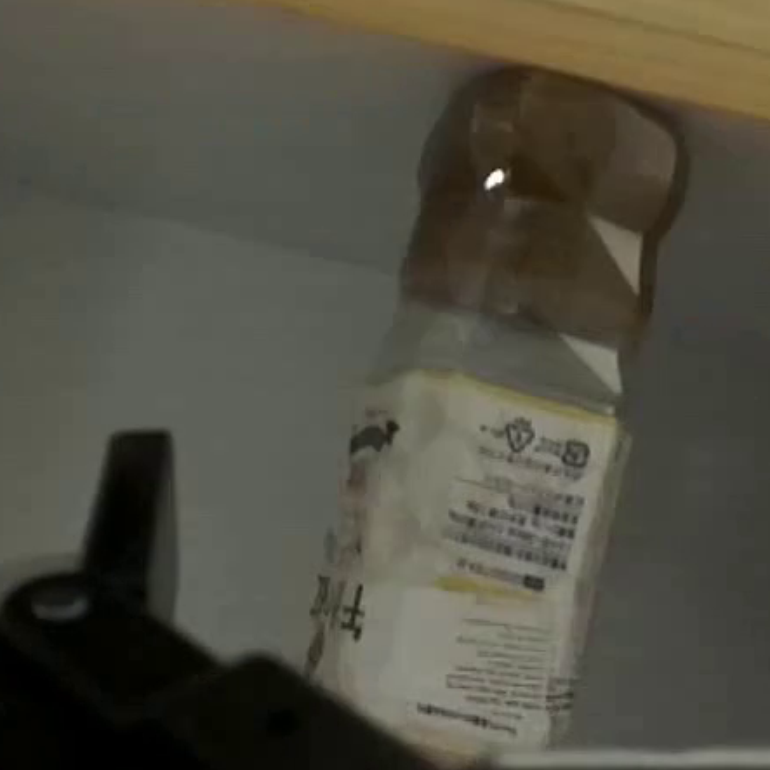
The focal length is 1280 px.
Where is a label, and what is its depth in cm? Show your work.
Location: (456, 577)
Edges: (328, 536), (590, 589)
Apparent size = √((590 - 328)² + (589 - 536)²) = 267 px
Real size ≈ 6.5 cm
Distance = focal length × real size / apparent size = 1280 × 6.5 / 267 = 31.2 cm
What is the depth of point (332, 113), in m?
0.384
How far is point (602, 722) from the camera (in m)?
0.573
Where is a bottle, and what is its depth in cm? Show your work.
Location: (485, 452)
Edges: (368, 386), (627, 444)
Apparent size = √((627 - 368)² + (444 - 386)²) = 265 px
Real size ≈ 6.5 cm
Distance = focal length × real size / apparent size = 1280 × 6.5 / 265 = 31.4 cm
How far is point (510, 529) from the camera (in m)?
0.297
